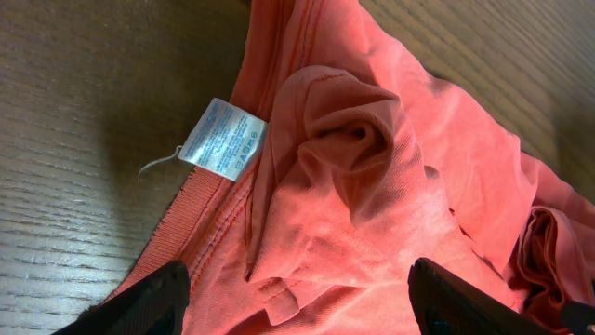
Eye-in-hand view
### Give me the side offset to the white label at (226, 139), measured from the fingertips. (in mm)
Left 33 mm.

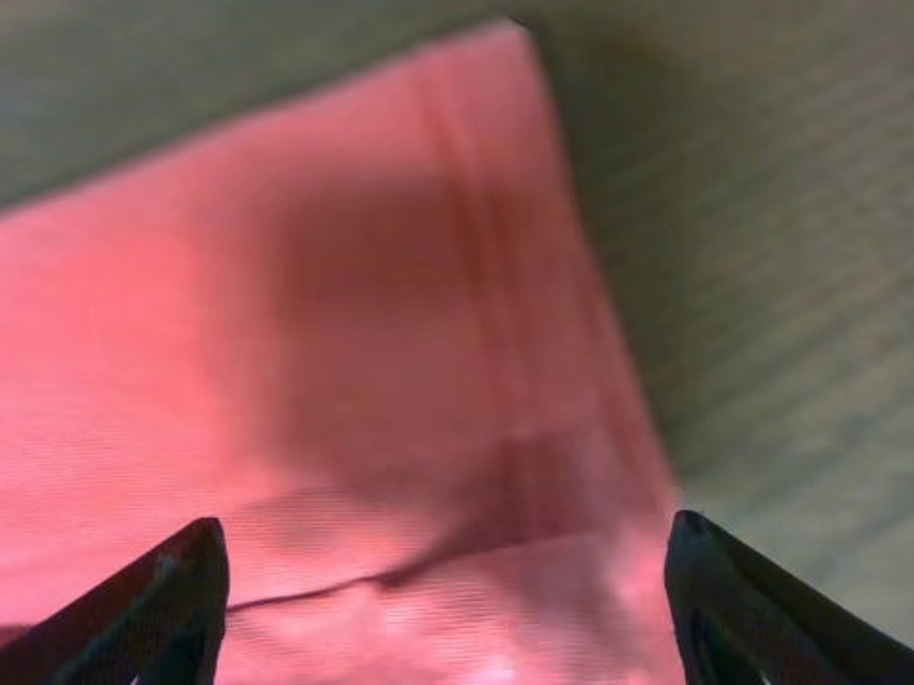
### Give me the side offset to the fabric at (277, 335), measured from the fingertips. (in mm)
Left 35 mm.

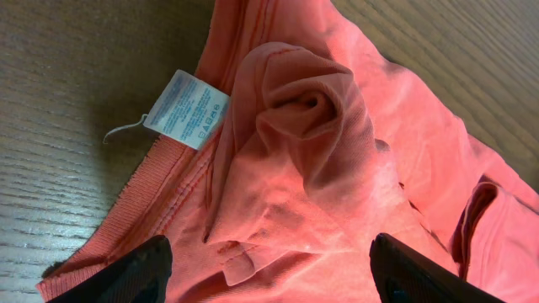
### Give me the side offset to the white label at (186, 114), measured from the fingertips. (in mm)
Left 41 mm.

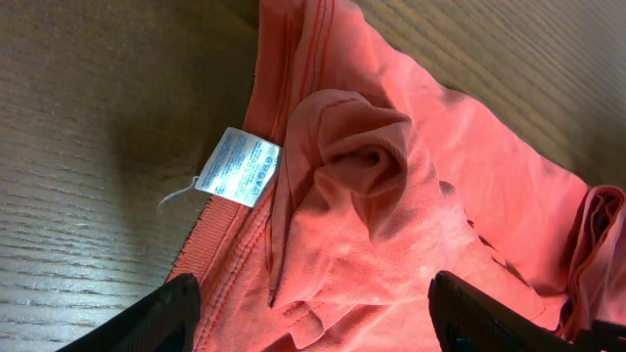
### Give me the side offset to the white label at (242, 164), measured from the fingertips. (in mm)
Left 33 mm.

